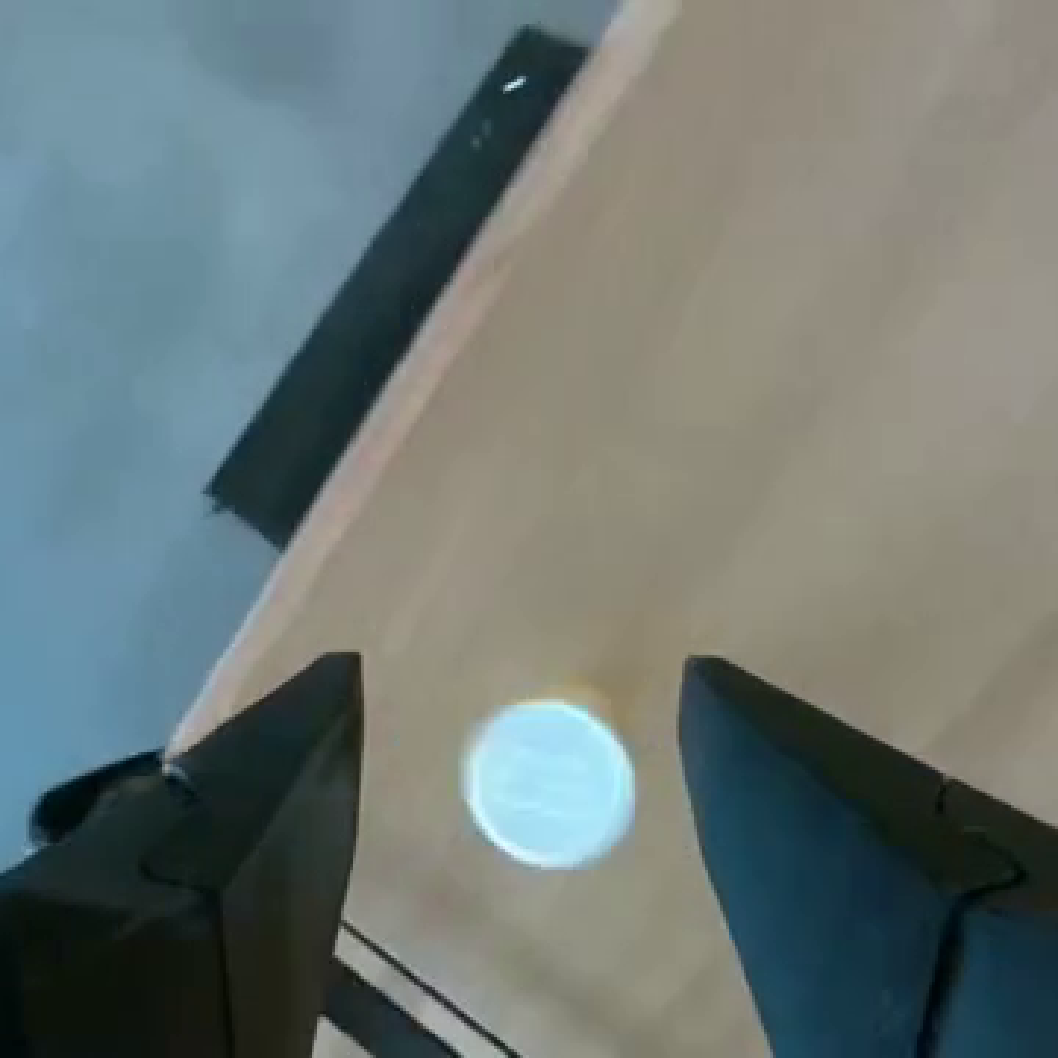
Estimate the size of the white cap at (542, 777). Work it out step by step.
True size ~ 2.7 cm
Endpoints: (487, 722), (610, 845)
Size in the image = sqrt((610 - 487)**2 + (845 - 722)**2) = 174 px
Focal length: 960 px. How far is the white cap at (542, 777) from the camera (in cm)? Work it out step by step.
Distance from the camera = focal length * true size / size in the image = 960 * 2.7 / 174 = 14.9 cm
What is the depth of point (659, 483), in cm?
21.3
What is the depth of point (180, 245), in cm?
133.1
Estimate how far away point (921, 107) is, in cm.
20.7
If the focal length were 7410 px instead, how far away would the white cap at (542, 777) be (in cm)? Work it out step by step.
Distance from the camera = focal length * true size / size in the image = 7410 * 2.7 / 174 = 115.0 cm
